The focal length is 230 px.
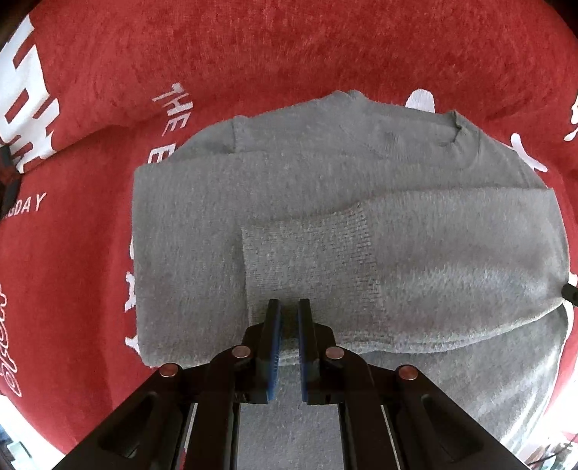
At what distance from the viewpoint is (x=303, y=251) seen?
5.46 inches

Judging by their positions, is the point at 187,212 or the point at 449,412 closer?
the point at 449,412

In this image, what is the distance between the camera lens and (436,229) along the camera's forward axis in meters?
0.14

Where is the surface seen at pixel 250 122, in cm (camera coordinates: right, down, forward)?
(-3.1, -9.3, 17.6)

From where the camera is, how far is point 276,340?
0.283 ft

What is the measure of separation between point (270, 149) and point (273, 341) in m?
0.13

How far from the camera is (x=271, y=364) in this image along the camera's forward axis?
0.07 m

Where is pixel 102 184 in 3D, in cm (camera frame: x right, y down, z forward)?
(-20.4, -5.9, 19.4)

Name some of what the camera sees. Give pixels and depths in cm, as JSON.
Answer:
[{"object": "ribbed cuff", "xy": [308, 256], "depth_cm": 13.7}, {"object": "red blanket", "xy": [289, 43], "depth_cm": 14.3}, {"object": "grey sweater", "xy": [289, 184], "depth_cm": 15.6}]

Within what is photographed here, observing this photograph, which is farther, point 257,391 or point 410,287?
point 410,287

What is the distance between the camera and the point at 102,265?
0.17 meters

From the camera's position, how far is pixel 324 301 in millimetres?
128

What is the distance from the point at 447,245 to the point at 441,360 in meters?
0.08

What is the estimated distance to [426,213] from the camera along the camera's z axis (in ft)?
0.47

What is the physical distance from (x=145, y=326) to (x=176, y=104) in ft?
0.71

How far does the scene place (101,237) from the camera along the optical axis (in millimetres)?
179

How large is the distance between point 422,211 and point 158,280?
7.27 inches

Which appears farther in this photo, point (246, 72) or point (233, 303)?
point (246, 72)
